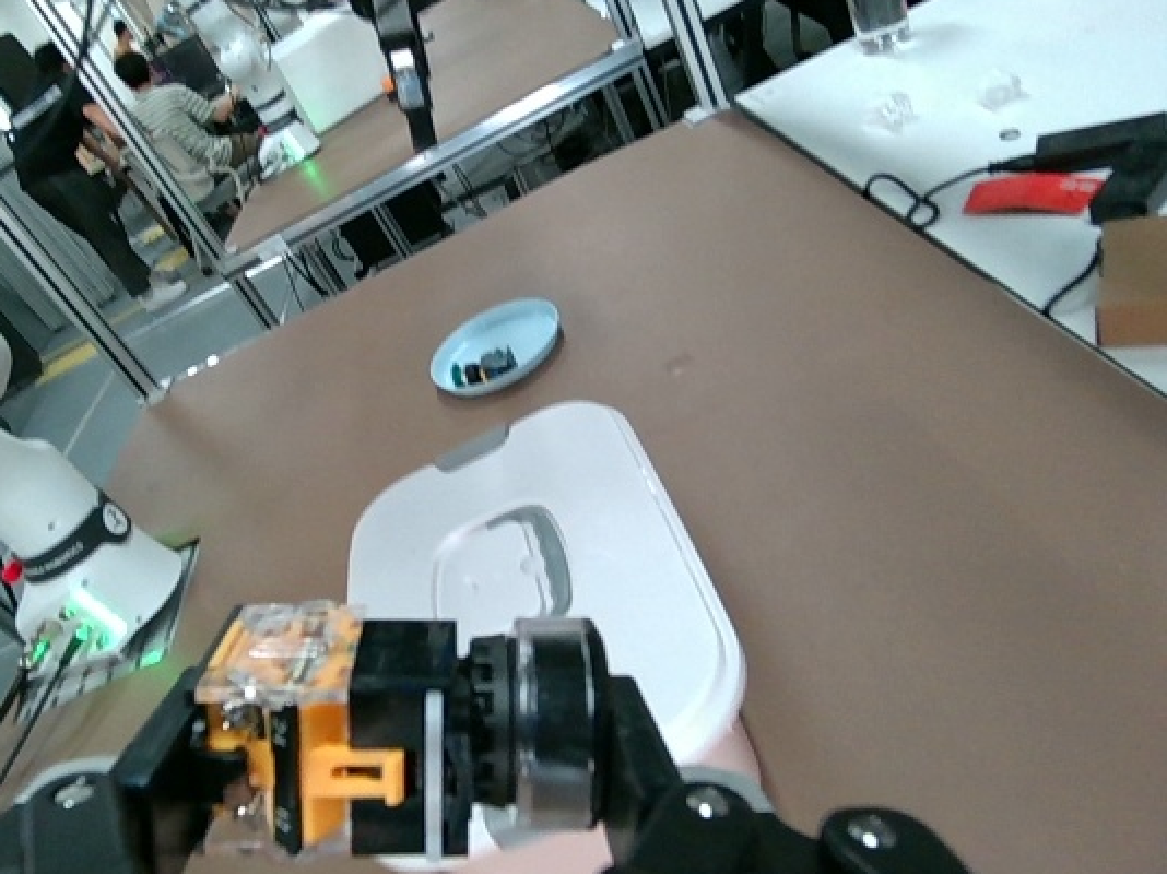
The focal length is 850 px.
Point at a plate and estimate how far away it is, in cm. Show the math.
Location: (523, 324)
Edges: (433, 380), (558, 317)
Apparent size = √((558 - 433)² + (380 - 317)²) = 140 px
True size ≈ 18.1 cm
Depth = focal length × true size / apparent size = 850 × 18.1 / 140 = 109.9 cm
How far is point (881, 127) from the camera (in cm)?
111.9
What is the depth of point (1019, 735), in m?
0.486
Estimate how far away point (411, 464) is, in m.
1.016
